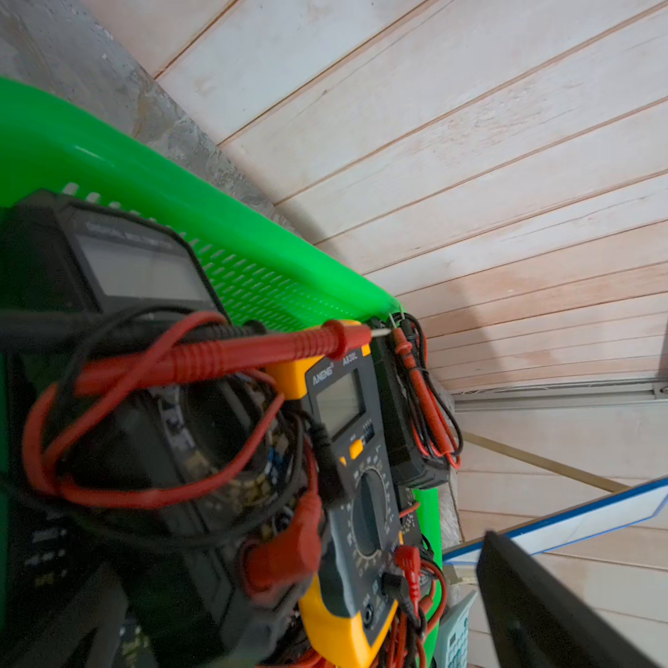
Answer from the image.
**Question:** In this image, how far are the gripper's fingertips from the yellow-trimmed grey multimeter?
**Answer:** 79 millimetres.

